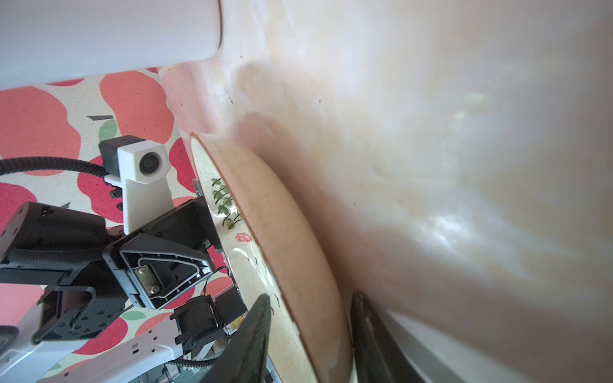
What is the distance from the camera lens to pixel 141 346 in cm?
39.0

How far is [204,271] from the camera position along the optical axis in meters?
0.183

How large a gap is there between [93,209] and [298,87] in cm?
73.6

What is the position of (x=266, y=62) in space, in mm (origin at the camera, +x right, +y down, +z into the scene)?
(-19, -49, 94)

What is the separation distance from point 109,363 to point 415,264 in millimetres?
543

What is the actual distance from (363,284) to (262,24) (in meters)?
0.108

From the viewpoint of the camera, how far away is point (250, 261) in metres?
0.205

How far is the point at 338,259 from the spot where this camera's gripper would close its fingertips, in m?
0.023

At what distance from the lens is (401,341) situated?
0.083 metres

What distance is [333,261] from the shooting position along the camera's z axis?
0.106 m

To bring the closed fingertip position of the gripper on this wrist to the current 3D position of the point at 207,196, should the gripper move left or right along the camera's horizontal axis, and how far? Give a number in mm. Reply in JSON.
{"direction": "left", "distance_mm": 89}

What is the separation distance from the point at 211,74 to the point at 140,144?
3.72 inches

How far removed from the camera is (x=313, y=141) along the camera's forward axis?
0.085m

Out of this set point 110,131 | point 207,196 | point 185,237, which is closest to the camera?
point 207,196

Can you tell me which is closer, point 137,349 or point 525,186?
point 525,186

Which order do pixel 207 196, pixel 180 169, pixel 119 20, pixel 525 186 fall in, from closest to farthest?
1. pixel 525 186
2. pixel 119 20
3. pixel 207 196
4. pixel 180 169

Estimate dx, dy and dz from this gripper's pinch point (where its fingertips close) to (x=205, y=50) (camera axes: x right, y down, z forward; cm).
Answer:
(-5.9, -12.1, 2.9)

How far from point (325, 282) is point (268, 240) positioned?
0.027 m

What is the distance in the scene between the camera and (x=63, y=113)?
0.488 m

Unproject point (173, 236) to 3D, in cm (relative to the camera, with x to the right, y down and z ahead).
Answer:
(-14.2, 5.2, 22.2)

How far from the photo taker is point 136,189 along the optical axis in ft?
0.652

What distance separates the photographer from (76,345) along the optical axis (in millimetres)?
260

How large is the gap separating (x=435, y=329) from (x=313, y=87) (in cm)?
8.3

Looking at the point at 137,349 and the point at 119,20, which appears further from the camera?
the point at 137,349

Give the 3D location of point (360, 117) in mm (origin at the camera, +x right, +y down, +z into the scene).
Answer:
(15, -18, 62)

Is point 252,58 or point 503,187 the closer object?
point 503,187

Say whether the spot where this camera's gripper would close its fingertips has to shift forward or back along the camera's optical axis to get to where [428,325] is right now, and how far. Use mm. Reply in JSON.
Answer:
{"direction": "back", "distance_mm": 26}
